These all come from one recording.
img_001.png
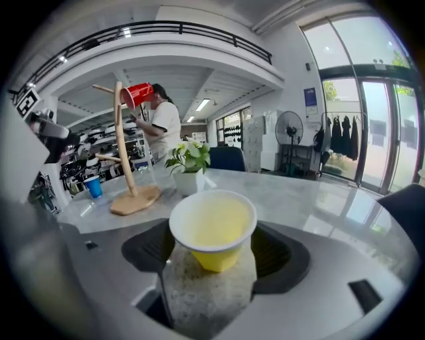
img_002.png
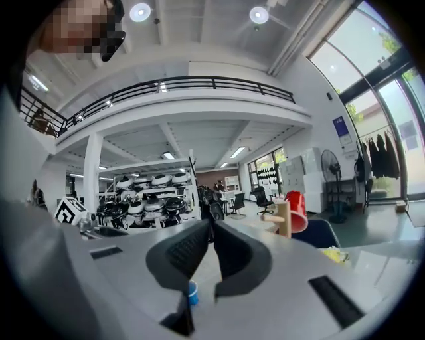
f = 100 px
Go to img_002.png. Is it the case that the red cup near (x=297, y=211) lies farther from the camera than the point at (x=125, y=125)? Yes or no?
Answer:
No
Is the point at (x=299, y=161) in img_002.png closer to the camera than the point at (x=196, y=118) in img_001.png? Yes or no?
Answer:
Yes
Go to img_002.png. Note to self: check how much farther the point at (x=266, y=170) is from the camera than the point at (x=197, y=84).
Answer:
3.01 m
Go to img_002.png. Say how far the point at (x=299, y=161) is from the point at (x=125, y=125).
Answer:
4.31 m
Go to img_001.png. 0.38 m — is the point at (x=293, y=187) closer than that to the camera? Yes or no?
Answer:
Yes
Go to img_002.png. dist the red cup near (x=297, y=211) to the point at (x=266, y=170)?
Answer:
5.45 m
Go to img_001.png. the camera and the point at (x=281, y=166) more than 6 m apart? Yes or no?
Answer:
No
